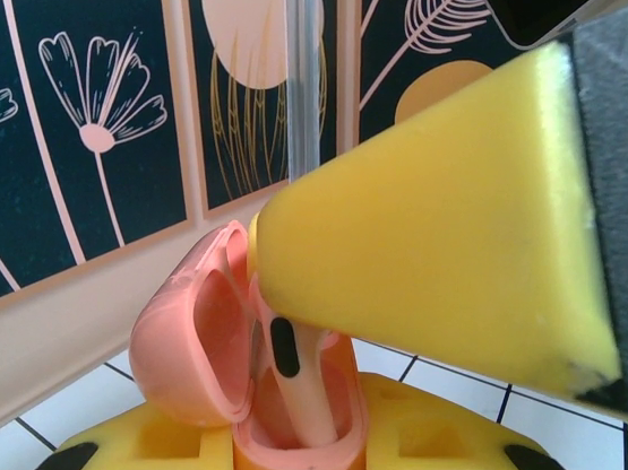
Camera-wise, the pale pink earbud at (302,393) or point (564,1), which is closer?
The pale pink earbud at (302,393)
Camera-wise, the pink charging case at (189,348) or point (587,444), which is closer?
The pink charging case at (189,348)
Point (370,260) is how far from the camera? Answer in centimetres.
5.0 centimetres
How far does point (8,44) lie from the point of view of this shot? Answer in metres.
0.391 metres
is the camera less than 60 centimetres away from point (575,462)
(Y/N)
Y
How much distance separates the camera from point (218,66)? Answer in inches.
24.4 inches
